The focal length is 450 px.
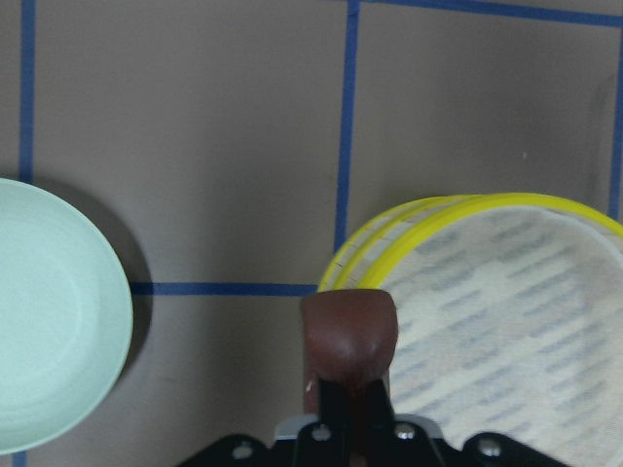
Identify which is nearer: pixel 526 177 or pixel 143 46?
pixel 143 46

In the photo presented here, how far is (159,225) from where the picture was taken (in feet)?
1.148

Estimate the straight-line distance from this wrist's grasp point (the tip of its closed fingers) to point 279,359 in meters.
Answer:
0.215

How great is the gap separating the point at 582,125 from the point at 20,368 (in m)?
0.498

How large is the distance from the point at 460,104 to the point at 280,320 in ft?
0.763

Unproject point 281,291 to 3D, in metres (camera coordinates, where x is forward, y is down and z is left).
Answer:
(0.364, 0.048, 0.027)

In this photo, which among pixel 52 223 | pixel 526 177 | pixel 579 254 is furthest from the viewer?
pixel 526 177

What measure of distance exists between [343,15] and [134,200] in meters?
0.220

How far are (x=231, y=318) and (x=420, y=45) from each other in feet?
0.886

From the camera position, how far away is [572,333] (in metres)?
0.298

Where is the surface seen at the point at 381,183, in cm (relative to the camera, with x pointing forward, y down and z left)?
(37.0, -4.1, -5.4)

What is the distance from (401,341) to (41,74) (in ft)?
1.059

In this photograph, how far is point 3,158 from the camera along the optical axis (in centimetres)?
33.4

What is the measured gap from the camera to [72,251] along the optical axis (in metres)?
0.335

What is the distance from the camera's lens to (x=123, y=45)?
1.116 feet

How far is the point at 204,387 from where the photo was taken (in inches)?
14.17

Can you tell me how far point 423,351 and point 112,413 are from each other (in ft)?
0.809

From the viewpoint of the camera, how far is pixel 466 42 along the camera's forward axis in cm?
37.3

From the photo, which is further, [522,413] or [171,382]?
[171,382]

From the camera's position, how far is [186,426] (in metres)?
0.360

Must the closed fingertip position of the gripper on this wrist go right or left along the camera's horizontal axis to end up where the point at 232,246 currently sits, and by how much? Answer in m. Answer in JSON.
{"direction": "left", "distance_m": 0.078}

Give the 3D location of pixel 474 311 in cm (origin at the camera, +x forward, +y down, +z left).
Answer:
(29.1, 5.1, -10.3)

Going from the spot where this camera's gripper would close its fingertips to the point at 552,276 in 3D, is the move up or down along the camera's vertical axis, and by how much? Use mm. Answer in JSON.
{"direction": "up", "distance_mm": 30}

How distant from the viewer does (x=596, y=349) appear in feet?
0.977

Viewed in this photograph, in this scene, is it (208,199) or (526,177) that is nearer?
(208,199)

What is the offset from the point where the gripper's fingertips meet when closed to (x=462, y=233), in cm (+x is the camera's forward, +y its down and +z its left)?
(11.9, -5.8, -7.9)

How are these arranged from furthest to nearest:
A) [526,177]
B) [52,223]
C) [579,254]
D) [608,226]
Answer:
[526,177], [52,223], [579,254], [608,226]
